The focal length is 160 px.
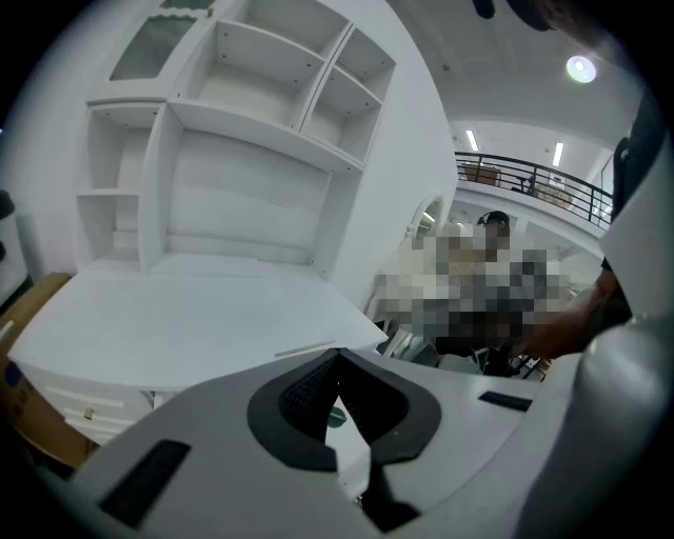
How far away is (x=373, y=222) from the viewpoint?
1081mm

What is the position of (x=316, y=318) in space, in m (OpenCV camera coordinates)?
(-0.058, 0.144, 0.461)

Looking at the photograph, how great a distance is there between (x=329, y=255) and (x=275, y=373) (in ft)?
2.290

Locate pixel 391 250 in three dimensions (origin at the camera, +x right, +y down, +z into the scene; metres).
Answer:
(0.478, -0.177, 1.332)

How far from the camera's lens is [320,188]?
76.2 cm

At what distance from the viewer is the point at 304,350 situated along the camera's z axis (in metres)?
0.335

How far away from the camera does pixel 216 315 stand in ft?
1.083

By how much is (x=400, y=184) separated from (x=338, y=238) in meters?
0.793

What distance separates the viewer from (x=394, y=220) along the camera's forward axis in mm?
1200

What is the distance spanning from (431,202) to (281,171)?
136.0 centimetres

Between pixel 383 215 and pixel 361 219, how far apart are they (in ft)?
0.714

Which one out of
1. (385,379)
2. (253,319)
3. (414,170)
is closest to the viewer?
(385,379)

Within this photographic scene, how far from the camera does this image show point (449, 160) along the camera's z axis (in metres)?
1.335

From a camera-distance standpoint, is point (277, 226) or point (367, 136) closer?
point (367, 136)

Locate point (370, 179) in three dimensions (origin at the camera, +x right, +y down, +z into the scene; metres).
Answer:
(0.215, -0.575, 0.913)

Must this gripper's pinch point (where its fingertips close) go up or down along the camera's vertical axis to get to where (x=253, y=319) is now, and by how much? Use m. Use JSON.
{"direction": "down", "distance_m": 0.072}

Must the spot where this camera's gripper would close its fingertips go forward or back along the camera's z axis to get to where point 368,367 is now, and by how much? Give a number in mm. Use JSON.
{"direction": "back", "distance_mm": 32}

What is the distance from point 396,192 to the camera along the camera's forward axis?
1085mm

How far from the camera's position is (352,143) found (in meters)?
0.613

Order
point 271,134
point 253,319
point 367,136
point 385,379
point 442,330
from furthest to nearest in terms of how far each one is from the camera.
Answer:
point 367,136
point 271,134
point 253,319
point 442,330
point 385,379

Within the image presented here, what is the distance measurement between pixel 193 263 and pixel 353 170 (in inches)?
28.96

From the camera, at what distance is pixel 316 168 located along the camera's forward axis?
27.73 inches

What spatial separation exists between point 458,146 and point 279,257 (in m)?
5.496

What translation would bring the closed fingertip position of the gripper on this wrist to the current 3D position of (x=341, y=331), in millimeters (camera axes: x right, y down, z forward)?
(8, 121, 330)

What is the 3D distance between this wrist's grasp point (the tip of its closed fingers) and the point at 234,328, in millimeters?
328

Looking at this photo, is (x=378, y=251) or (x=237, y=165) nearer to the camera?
(x=237, y=165)

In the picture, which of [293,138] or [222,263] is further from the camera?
[222,263]
